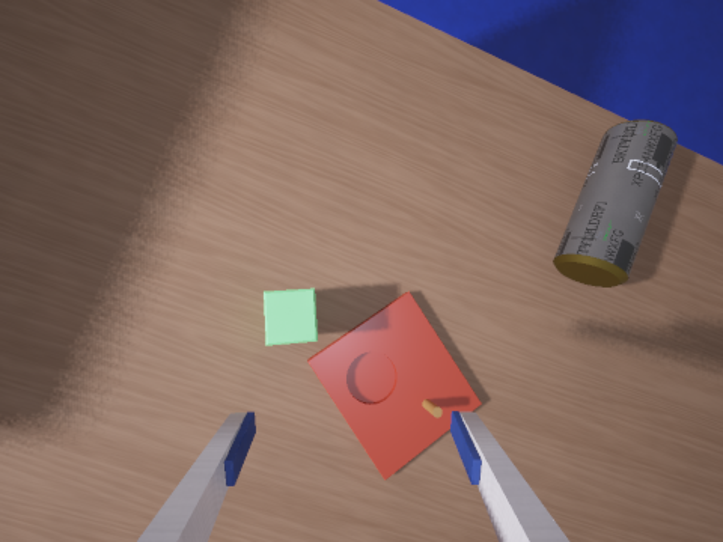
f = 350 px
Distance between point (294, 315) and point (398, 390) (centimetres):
11 cm
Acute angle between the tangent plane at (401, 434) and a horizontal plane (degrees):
0 degrees
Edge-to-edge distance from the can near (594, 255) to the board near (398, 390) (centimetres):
12 cm
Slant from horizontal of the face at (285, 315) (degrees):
0 degrees
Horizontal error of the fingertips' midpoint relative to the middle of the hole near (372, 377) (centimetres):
4 cm
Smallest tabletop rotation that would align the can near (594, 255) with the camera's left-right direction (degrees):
64 degrees
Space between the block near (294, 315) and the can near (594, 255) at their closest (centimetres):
20 cm
